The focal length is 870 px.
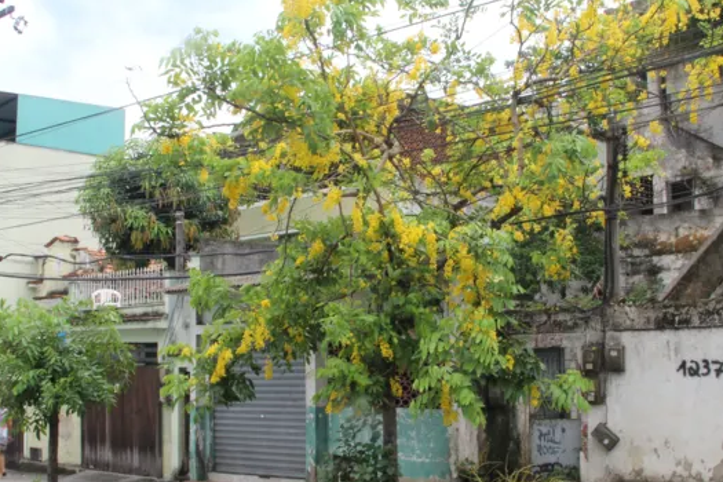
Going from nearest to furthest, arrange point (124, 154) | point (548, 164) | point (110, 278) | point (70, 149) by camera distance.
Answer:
point (548, 164) < point (110, 278) < point (124, 154) < point (70, 149)

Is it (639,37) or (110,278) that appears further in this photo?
(110,278)

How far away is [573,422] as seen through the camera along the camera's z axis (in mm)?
12697

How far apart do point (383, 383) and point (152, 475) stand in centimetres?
914

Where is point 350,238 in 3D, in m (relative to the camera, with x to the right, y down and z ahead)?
(-0.12, -0.02, 9.43)

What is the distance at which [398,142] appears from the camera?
414 inches

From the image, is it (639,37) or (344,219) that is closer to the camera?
(344,219)

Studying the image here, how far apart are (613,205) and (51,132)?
87.8ft

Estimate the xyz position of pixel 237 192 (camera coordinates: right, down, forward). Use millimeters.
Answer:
(-1320, -518, 9205)

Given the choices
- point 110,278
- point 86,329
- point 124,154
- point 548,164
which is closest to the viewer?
point 548,164

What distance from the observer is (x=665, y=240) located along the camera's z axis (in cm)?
1764

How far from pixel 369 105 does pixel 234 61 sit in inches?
74.9

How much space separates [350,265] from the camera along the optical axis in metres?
9.37

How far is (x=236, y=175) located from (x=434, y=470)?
611 centimetres

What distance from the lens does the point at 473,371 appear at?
8559 mm

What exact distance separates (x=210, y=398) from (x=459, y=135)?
15.2 feet

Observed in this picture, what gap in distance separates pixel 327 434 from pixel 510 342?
575 centimetres

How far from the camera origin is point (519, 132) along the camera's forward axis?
10285 millimetres

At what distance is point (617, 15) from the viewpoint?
11.6 m

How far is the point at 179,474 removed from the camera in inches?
630

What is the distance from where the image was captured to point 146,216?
21057mm

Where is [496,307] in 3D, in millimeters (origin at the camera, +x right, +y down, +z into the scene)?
(1364, 678, 8766)

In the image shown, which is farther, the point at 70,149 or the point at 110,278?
the point at 70,149
